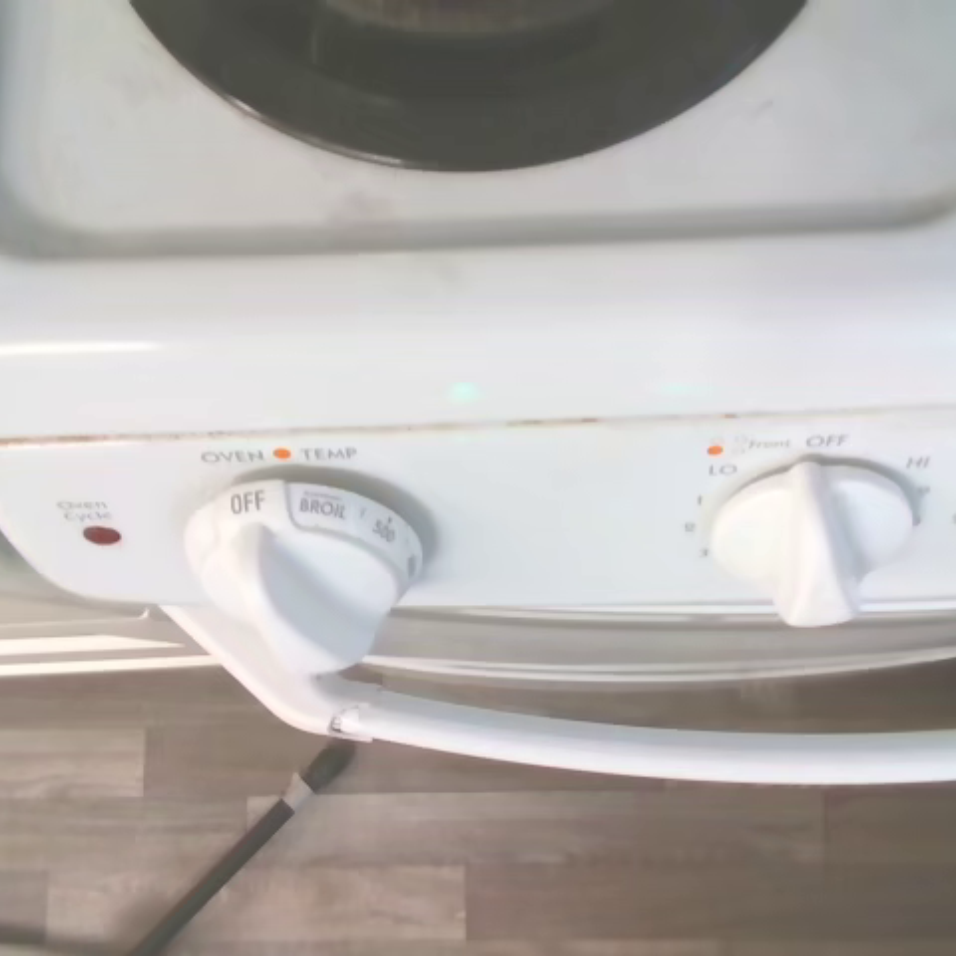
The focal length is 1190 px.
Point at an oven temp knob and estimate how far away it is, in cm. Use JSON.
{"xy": [301, 570], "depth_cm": 29.1}
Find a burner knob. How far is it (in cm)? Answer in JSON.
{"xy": [811, 536], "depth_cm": 28.4}
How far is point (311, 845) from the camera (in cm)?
118.0
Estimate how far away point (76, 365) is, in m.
0.261
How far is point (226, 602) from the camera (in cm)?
29.6
